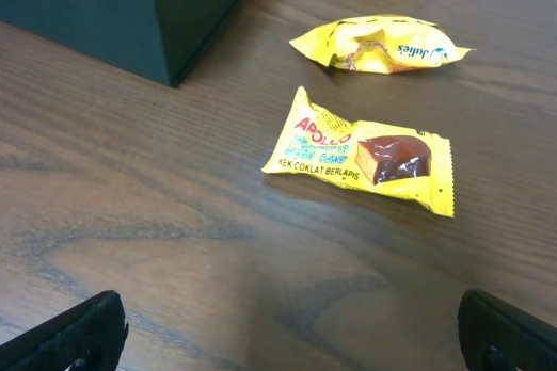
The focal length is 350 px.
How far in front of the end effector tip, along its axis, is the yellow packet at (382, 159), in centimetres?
Approx. 11.3 centimeters
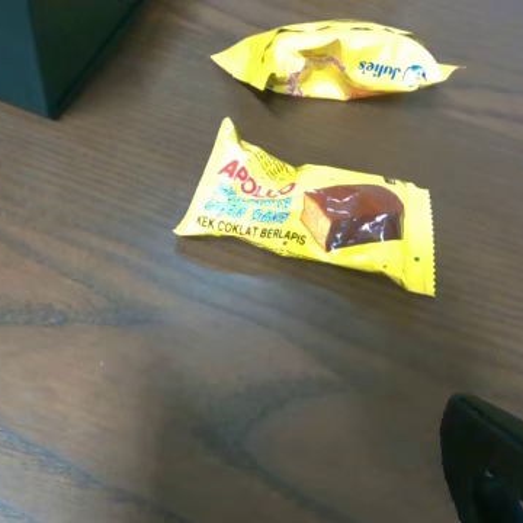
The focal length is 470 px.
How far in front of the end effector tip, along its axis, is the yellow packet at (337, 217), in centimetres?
Approx. 11.3 centimeters
